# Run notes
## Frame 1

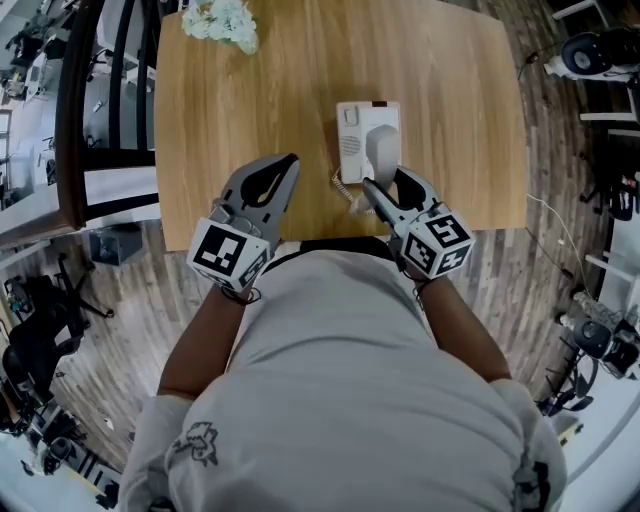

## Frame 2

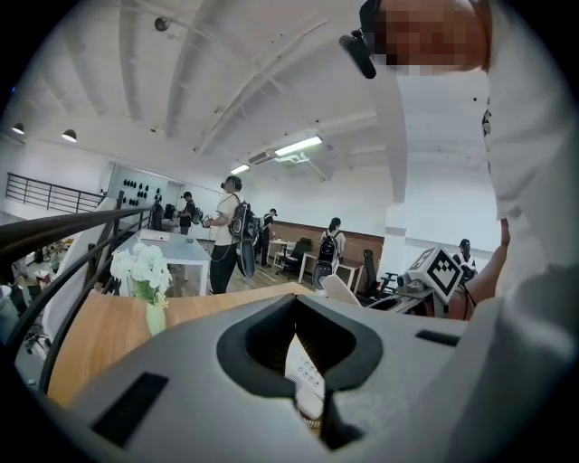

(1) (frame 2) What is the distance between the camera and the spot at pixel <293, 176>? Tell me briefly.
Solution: It's roughly 447 cm from the lens.
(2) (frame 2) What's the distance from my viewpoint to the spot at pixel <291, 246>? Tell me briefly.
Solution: Approximately 395 cm.
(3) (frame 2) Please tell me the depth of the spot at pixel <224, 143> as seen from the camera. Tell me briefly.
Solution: Maybe 365 cm.
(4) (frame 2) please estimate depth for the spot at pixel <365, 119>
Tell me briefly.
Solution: About 185 cm from the camera.
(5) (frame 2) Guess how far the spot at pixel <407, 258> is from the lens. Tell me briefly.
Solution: Approximately 219 cm.
